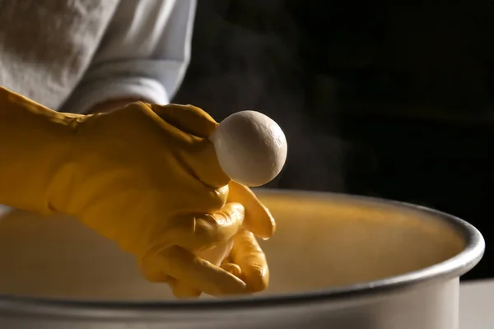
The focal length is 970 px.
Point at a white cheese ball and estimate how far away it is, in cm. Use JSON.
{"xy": [250, 147], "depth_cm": 62.5}
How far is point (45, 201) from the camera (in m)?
0.68
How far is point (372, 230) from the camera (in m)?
0.81
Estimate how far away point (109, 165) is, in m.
0.66
